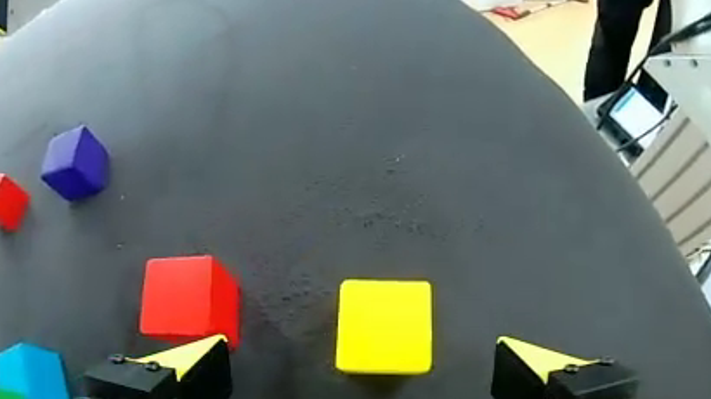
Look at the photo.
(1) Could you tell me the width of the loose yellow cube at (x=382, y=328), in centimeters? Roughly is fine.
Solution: Probably around 3cm.
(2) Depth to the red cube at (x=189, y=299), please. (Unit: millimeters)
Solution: Its depth is about 121mm.
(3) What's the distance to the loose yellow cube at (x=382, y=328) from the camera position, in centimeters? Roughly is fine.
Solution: Roughly 12cm.
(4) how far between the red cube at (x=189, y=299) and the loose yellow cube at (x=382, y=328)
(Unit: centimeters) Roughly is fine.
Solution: Just about 7cm.
